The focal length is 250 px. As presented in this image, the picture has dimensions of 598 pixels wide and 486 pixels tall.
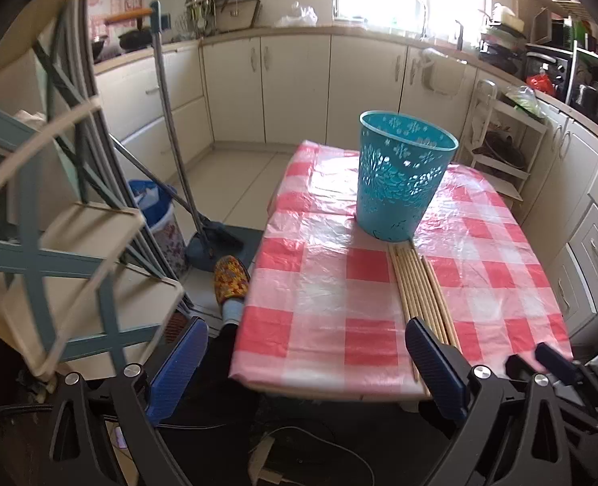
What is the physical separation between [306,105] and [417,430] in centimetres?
148.8

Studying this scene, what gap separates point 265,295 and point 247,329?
0.049 meters

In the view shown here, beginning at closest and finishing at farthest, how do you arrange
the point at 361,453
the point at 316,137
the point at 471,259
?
the point at 471,259 < the point at 361,453 < the point at 316,137

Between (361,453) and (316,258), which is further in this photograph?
(361,453)

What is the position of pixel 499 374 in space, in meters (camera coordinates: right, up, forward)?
(0.236, -0.153, 0.187)

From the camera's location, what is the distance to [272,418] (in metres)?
0.501

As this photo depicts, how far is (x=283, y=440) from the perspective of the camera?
0.461m

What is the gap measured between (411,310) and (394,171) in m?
0.167

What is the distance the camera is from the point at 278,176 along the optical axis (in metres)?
1.296

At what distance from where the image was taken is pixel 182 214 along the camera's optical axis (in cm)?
108.7

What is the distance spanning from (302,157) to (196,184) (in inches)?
37.96

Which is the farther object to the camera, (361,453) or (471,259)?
(361,453)

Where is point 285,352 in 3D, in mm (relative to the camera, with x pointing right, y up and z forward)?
(-13, -109, 230)

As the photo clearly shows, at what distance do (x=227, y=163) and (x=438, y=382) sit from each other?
1534 millimetres

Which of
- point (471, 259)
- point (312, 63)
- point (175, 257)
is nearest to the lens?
point (471, 259)

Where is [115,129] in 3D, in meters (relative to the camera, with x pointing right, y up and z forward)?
(-0.775, 0.484, 0.745)

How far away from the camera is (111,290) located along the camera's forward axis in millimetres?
236

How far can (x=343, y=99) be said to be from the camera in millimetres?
1132

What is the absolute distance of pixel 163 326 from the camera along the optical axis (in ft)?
1.132

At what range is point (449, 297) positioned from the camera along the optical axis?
0.278m

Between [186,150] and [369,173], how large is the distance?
4.307ft

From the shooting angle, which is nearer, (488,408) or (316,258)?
(488,408)

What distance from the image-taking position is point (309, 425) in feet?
1.631
